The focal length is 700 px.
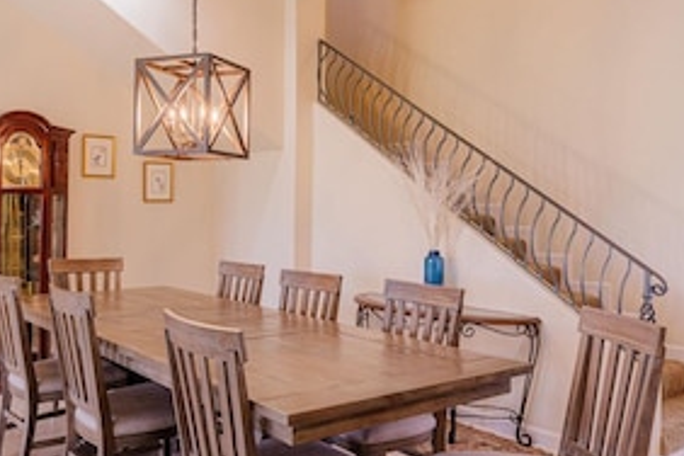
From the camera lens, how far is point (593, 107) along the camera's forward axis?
204 inches

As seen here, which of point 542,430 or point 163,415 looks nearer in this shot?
point 163,415

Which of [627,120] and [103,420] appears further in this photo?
[627,120]

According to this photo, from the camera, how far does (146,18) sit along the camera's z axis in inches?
196

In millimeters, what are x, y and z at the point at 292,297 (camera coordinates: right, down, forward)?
(-287, 386, 3964)

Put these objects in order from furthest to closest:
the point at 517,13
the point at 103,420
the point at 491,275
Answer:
the point at 517,13, the point at 491,275, the point at 103,420

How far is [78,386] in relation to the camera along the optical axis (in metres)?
2.97

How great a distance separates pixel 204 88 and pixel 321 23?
3.00 metres

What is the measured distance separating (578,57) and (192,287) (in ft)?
12.3

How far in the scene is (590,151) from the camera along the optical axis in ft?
17.1

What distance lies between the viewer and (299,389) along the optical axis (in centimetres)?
228

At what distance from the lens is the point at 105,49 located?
5.42m

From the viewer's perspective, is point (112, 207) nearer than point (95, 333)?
No

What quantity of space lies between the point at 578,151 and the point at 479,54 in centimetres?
127

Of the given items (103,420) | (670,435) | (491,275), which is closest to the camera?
(103,420)

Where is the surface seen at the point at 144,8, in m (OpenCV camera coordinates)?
(-1.42, -1.58, 4.97)

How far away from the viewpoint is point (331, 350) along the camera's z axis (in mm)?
2887

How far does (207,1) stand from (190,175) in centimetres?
166

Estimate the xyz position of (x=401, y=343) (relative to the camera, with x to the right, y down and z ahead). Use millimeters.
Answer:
(251, 493, 3044)

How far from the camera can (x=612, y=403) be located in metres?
2.32

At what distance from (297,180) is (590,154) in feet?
7.38

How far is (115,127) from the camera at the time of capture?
5857mm

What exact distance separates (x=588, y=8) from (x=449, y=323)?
314 cm
